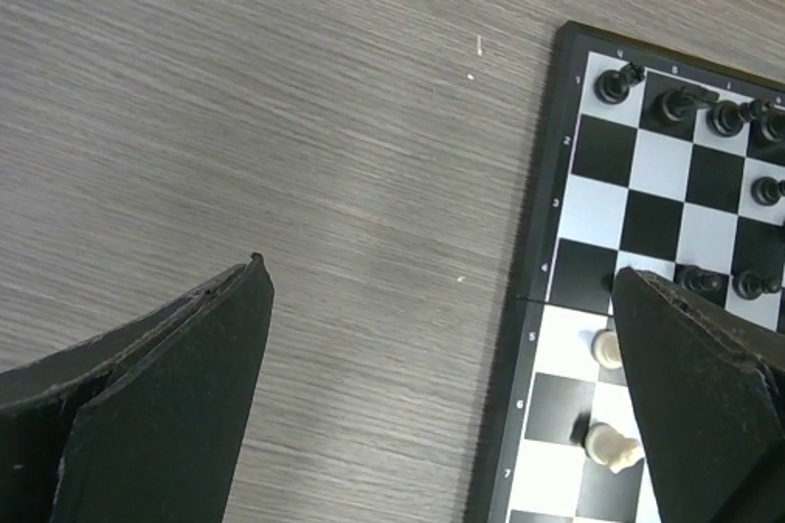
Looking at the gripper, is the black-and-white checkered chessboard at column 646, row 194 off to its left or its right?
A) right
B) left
A
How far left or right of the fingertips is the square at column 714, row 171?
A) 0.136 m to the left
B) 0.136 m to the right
B
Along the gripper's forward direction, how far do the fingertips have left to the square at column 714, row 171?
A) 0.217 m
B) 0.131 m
B
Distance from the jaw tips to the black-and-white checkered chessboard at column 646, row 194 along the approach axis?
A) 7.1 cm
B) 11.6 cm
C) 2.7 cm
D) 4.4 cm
B
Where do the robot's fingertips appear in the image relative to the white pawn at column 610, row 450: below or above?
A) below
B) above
B
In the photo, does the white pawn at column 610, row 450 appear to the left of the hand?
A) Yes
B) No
B
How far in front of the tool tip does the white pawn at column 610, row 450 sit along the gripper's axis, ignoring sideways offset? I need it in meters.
0.010 m
